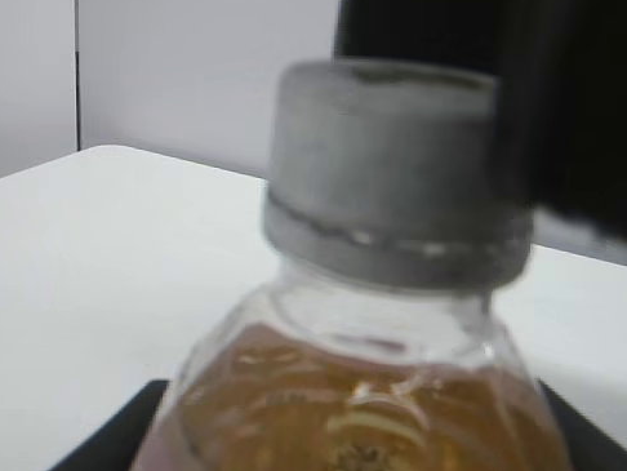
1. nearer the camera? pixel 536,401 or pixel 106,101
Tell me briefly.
For pixel 536,401 versus pixel 106,101, closer to the camera is pixel 536,401.
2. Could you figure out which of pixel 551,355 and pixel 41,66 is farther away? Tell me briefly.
Of pixel 551,355 and pixel 41,66, the camera is farther from pixel 41,66.
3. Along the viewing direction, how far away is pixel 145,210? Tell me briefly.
Relative to the camera, pixel 145,210 sits at a depth of 51.3 cm.
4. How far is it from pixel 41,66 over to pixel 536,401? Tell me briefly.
Pixel 536,401 lies at a distance from pixel 41,66 of about 63.1 cm.
